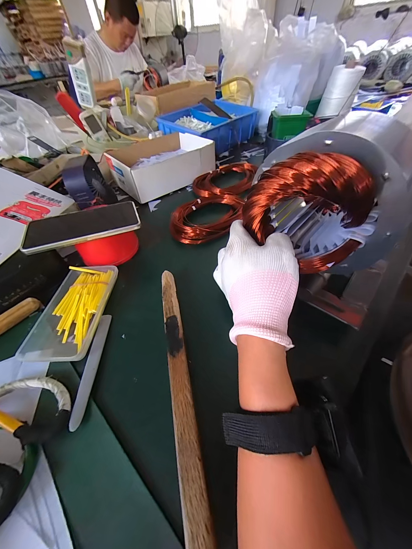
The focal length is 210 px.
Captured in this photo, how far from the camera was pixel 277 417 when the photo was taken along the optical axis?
141 mm

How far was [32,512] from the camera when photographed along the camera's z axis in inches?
6.86

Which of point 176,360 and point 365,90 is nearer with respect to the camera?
point 176,360

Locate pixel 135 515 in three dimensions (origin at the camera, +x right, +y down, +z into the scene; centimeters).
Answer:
(-5.7, 19.5, 16.7)

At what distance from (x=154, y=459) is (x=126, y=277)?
0.797 feet

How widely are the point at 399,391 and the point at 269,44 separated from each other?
3.639 feet

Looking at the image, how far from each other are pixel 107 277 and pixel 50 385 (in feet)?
0.51

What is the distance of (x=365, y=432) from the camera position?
328 millimetres

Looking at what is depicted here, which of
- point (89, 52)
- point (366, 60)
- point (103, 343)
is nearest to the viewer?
point (103, 343)

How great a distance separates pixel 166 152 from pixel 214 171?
187 millimetres

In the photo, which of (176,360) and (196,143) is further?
(196,143)

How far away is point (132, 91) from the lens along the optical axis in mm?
1528

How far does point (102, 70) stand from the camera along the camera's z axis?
1571mm

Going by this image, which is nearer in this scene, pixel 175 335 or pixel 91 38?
pixel 175 335

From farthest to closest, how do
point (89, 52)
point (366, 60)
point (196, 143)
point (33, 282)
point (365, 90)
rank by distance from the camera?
point (89, 52) > point (366, 60) > point (365, 90) > point (196, 143) > point (33, 282)

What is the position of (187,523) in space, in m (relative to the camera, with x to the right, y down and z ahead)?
(-0.013, 0.179, 0.148)

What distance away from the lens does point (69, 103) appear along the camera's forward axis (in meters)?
0.58

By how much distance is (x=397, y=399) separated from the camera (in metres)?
0.30

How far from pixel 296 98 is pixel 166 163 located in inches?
21.54

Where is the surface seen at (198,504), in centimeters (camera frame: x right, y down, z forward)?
(-0.6, 17.0, 15.3)

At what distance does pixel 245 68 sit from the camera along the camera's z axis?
834 millimetres

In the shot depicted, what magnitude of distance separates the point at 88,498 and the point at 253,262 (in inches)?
9.85

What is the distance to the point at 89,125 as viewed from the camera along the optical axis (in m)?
0.60
